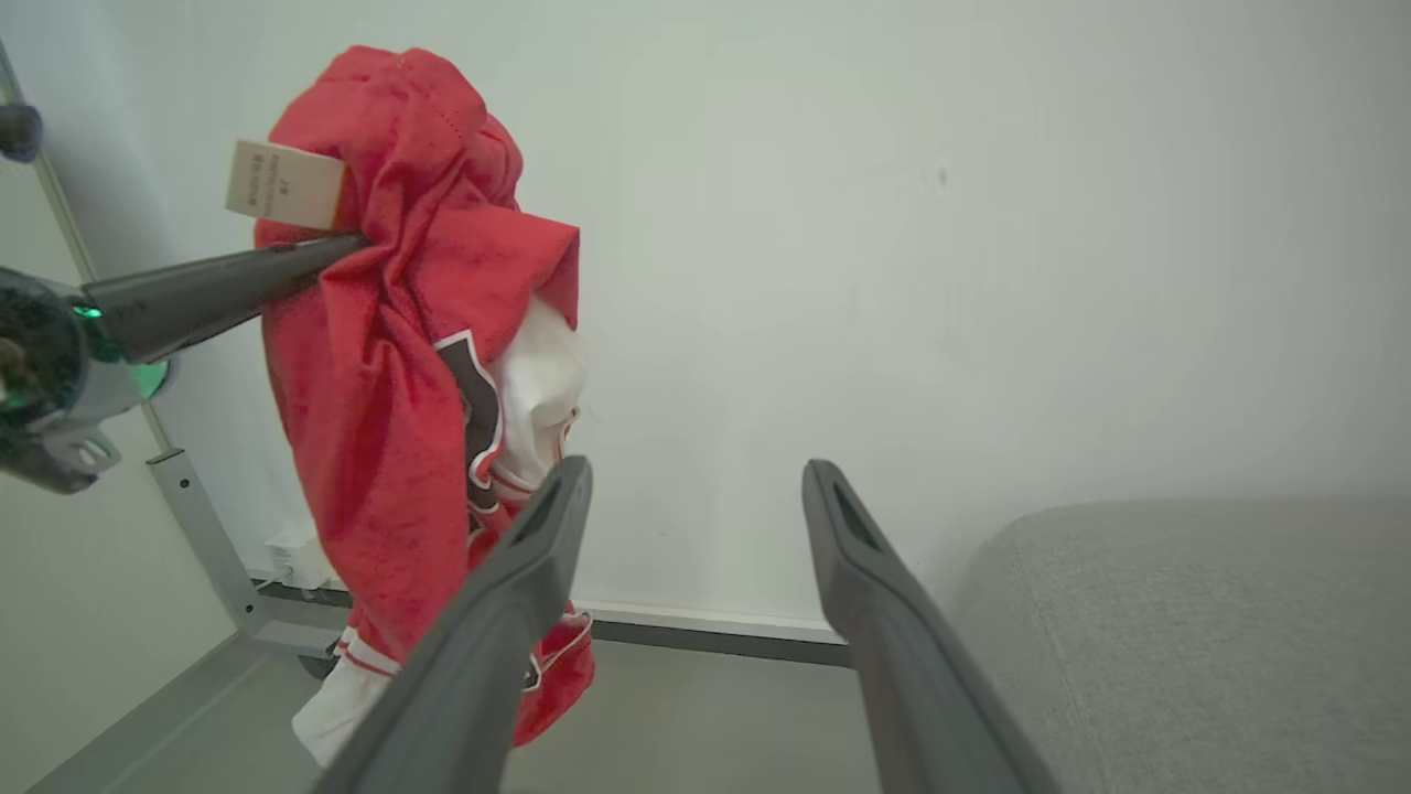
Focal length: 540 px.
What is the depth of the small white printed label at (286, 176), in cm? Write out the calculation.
Real span ≈ 2.4 cm
Edge pixels: (278, 220), (292, 148)
Apparent span = √((292 − 278)² + (220 − 148)²) = 73 px
Distance from the camera = focal length × real span ÷ apparent span = 540 × 2.4 ÷ 73 = 17.8 cm
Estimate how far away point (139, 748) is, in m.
0.705
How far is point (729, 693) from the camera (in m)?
0.726
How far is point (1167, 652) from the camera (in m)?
0.286
